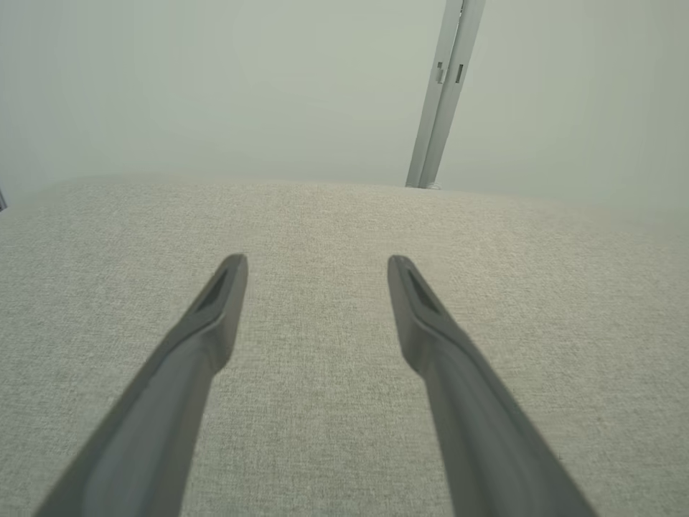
Q: Which one's nearer, the spot at (502, 437) or the spot at (200, 272)?
A: the spot at (502, 437)
Q: Let me know the depth of the spot at (489, 199).
A: 48.8 centimetres
Q: Compute the depth of the spot at (128, 166) in camera coordinates.
A: 72.9 centimetres
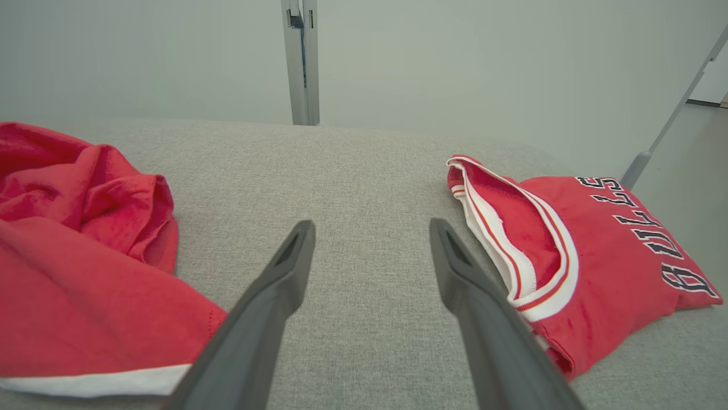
Q: Which one's nearer, the spot at (94, 347) or the spot at (565, 338)?
A: the spot at (94, 347)
Q: Let me know the depth of the garment at (64, 276).
A: 14.6 centimetres
Q: Compute the depth of the spot at (519, 330) in camera coordinates.
A: 6.5 centimetres
